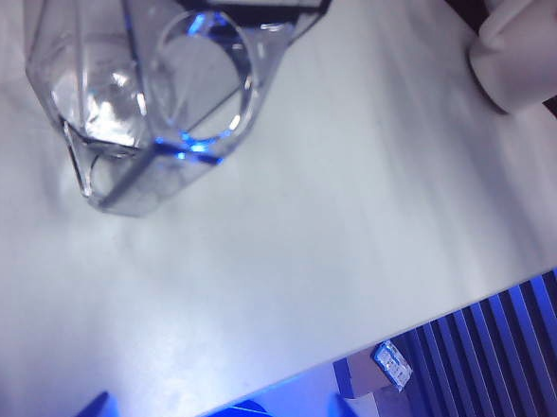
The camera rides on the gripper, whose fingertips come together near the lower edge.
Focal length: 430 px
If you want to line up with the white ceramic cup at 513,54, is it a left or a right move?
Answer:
right
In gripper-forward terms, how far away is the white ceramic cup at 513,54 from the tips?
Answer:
0.268 m
